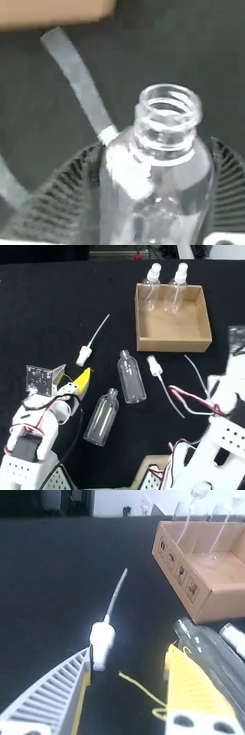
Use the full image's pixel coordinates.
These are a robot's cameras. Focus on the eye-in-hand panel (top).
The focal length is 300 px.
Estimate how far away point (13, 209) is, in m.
0.216
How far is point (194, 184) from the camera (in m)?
0.110
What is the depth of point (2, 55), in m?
0.228
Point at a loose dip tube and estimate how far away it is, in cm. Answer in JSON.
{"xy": [75, 82], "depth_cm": 23.7}
